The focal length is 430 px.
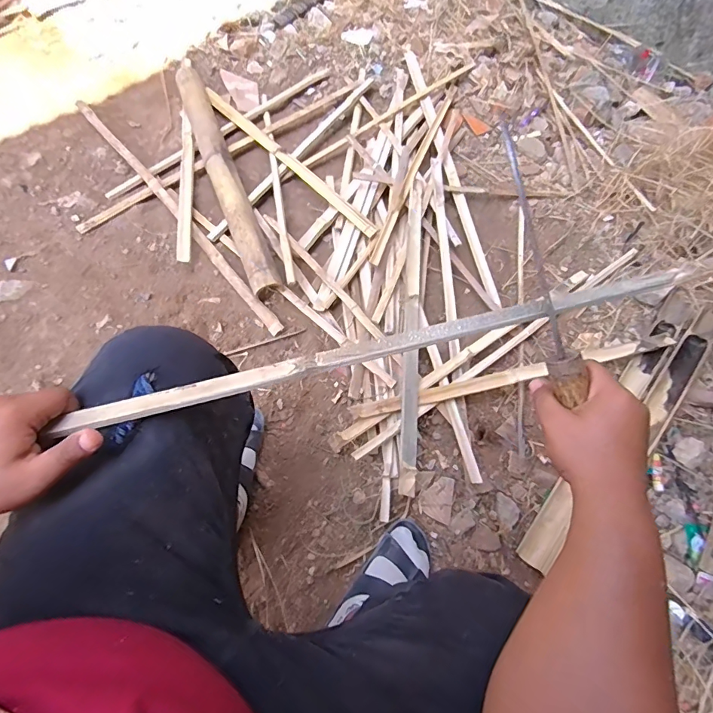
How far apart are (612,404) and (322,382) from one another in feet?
2.05

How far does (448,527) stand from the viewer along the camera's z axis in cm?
79.2

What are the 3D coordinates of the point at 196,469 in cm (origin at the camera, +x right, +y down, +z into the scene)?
(-15.1, 10.6, 40.6)

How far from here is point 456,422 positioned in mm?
853

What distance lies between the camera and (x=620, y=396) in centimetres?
35.8

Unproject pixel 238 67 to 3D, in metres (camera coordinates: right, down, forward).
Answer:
(-0.366, -0.897, 1.333)

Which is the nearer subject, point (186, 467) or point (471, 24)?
point (186, 467)

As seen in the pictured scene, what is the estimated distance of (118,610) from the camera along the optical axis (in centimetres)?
37.4

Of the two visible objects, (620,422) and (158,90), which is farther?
(158,90)

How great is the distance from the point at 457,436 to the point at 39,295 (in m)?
0.92

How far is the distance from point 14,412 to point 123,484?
10.3 centimetres

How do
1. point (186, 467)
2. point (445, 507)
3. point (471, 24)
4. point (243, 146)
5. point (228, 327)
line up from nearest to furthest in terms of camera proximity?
point (186, 467), point (445, 507), point (228, 327), point (243, 146), point (471, 24)

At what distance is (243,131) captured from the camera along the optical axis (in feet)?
3.88

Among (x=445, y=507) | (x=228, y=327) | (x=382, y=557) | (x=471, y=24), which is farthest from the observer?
(x=471, y=24)

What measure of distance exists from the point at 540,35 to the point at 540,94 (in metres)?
0.32

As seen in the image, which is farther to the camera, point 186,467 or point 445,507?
point 445,507

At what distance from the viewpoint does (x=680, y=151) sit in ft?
3.86

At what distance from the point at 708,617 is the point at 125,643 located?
3.061 ft

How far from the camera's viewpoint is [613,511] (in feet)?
1.04

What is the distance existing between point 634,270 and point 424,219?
554mm

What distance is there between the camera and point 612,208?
46.60 inches

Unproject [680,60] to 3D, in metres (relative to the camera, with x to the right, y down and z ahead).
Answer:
(1.115, -1.019, 1.479)

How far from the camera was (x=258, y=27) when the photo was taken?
1382mm
